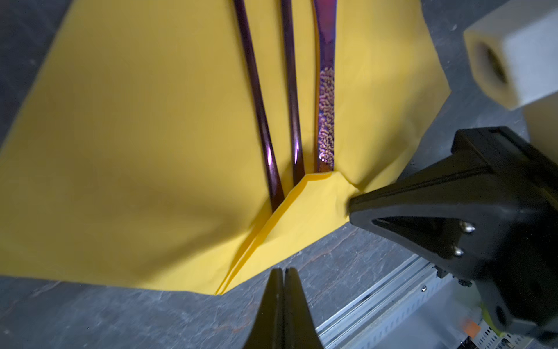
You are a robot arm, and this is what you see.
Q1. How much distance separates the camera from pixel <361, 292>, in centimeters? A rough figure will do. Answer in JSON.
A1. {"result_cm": 21}

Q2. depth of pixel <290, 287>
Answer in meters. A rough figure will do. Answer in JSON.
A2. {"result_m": 0.08}

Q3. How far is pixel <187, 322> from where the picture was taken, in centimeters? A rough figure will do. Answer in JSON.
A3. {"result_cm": 12}

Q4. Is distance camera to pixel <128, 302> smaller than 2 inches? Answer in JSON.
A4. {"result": false}

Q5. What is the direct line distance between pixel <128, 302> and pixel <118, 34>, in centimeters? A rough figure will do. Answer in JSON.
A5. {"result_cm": 12}

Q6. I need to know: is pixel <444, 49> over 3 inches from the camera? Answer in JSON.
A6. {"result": true}

